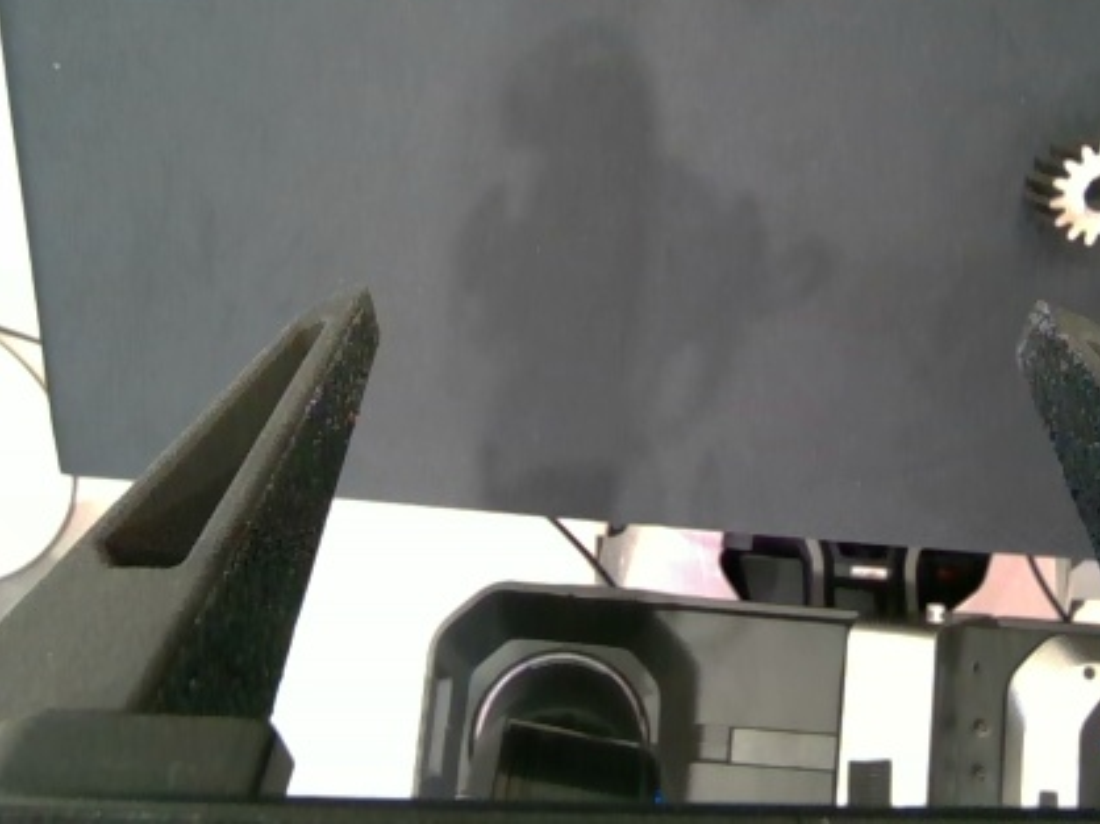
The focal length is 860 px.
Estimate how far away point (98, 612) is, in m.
0.070
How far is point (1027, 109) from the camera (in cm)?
35.3
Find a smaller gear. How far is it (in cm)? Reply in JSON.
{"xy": [1088, 182], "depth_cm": 34.1}
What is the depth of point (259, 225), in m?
0.364
